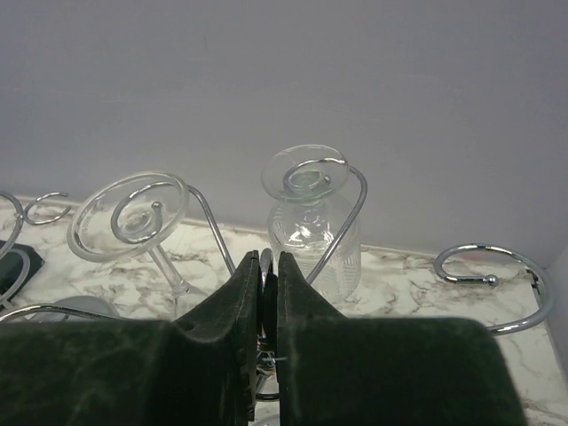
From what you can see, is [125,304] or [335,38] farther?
[125,304]

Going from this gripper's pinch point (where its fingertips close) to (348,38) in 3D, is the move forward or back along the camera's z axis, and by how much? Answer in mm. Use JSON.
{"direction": "forward", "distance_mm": 245}

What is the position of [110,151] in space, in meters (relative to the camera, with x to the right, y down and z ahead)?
(-0.306, -0.112, 0.599)

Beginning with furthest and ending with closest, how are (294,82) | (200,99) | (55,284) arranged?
1. (55,284)
2. (200,99)
3. (294,82)

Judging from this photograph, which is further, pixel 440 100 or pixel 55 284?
pixel 55 284

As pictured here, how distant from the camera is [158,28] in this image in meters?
0.432

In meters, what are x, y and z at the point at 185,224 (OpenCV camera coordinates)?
(-0.193, 0.018, 0.660)

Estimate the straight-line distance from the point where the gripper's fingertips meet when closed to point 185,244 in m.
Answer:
0.510

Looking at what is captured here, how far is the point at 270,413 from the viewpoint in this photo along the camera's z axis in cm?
42.7

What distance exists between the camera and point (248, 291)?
101 millimetres

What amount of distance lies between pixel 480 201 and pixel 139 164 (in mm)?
555

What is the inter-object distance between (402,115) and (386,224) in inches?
7.75

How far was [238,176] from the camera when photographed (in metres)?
0.576

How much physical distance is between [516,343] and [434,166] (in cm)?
27.2

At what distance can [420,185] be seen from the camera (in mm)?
511

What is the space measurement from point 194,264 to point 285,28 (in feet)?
1.276

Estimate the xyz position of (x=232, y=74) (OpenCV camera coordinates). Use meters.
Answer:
(-0.072, -0.186, 0.454)

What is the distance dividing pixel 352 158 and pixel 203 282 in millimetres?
307

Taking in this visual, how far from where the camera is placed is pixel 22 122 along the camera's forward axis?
0.595 m

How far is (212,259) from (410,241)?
1.119ft

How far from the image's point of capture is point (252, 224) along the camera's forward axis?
2.123ft

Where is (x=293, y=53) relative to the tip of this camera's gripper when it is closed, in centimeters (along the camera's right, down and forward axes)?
(1.4, -21.5, 27.0)

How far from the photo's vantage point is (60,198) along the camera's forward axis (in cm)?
72.1

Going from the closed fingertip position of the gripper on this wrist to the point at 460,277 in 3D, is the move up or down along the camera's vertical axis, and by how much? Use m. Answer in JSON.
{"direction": "down", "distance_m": 0.079}

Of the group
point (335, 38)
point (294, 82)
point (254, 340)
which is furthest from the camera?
point (294, 82)

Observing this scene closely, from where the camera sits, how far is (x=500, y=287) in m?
0.541
